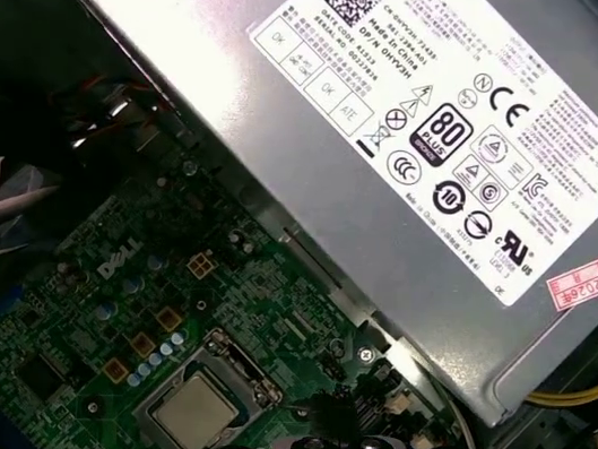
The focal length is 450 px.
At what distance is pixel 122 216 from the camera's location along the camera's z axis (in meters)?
0.232

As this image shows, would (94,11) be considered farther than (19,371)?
No

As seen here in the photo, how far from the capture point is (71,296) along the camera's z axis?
9.04 inches

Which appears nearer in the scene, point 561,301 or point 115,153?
point 561,301

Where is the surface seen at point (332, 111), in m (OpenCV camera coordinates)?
(0.007, -0.024, 0.093)

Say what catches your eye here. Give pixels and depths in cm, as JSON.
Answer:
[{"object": "white label", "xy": [439, 118], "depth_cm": 9.4}]

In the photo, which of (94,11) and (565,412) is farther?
(565,412)

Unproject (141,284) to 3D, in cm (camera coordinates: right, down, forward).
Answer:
(-8.1, 3.1, 23.1)

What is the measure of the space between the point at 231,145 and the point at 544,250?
0.228ft

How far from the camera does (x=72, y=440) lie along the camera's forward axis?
22.7cm

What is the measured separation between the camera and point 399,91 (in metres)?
0.094

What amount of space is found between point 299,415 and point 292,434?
0.011 metres

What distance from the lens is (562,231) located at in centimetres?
9.4

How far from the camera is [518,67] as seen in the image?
0.095 metres

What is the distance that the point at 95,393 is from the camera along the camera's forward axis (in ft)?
0.750

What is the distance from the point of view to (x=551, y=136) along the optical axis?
0.094 m

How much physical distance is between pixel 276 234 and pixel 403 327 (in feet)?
0.499

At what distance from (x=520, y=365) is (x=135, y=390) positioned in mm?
196
